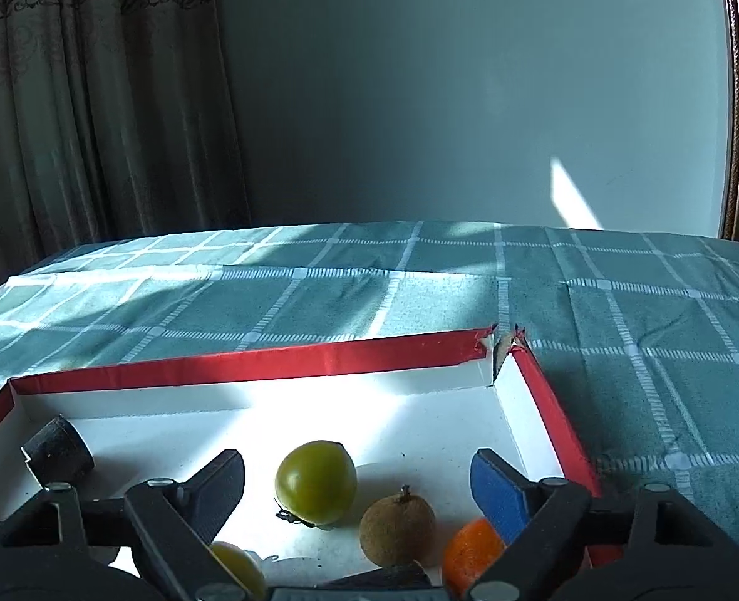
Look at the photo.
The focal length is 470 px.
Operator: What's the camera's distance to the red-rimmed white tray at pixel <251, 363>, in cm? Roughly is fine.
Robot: 25
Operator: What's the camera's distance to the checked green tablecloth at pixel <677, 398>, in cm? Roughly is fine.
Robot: 23
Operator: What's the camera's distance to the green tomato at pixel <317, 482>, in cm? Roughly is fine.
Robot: 17
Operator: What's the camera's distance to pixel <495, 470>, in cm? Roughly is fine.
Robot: 11
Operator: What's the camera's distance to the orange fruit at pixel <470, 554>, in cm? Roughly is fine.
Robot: 13
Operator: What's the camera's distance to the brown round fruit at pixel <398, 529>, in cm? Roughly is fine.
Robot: 15
